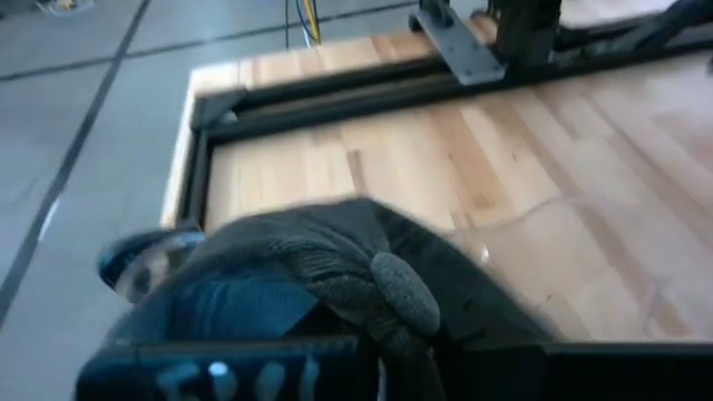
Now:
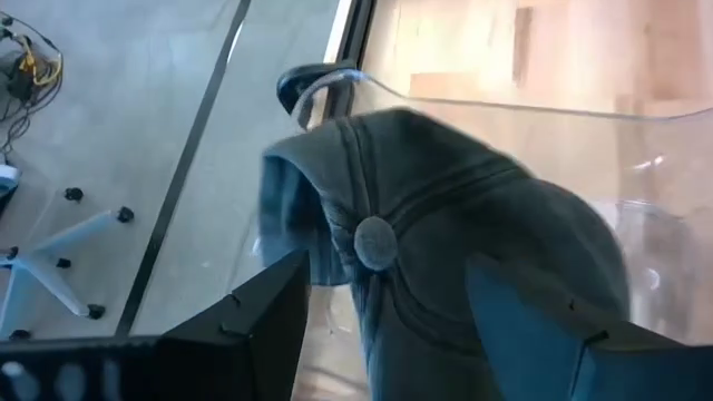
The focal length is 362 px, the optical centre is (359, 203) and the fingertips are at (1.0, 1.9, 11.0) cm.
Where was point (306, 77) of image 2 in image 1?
[137, 247]
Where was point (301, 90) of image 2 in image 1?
[130, 260]
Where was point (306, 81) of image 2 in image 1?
[137, 250]
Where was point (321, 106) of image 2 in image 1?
[161, 274]
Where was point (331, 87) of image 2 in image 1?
[170, 256]
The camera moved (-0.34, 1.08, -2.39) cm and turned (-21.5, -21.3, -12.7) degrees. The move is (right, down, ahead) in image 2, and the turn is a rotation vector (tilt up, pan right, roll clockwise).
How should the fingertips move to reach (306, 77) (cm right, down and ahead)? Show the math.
Same point in image 1: (137, 247)
Lens distortion: small
Without the rotation = (137, 247) rotated by (21.5, 21.3, 12.7) degrees = (299, 80)
Shift in x = 299 − 306 = -7 px, too small to triangulate
Estimated depth ≈ 32.9 cm
Right of the camera = (x − centre x) × depth / focal length = (306 − 359) × 32.9 / 362 = -4.8 cm
Down from the camera = (y − centre y) × depth / focal length = (77 − 203) × 32.9 / 362 = -11.5 cm
Offset = (right, down, depth) − fingertips = (-4.8, -11.5, 32.9) − (1.0, 1.9, 11.0) = (-5.8, -13.4, 21.9) cm
If I closed now, would that point be between the fingertips? no
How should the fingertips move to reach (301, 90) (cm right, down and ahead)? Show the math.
Same point in image 1: (130, 260)
Lens distortion: small
Without the rotation = (130, 260) rotated by (21.5, 21.3, 12.7) degrees = (293, 91)
Shift in x = 293 − 301 = -8 px, too small to triangulate
Estimated depth ≈ 33.8 cm
Right of the camera = (x − centre x) × depth / focal length = (301 − 359) × 33.8 / 362 = -5.4 cm
Down from the camera = (y − centre y) × depth / focal length = (90 − 203) × 33.8 / 362 = -10.6 cm
Offset = (right, down, depth) − fingertips = (-5.4, -10.6, 33.8) − (1.0, 1.9, 11.0) = (-6.4, -12.5, 22.8) cm
If I closed now, would that point be between the fingertips? no
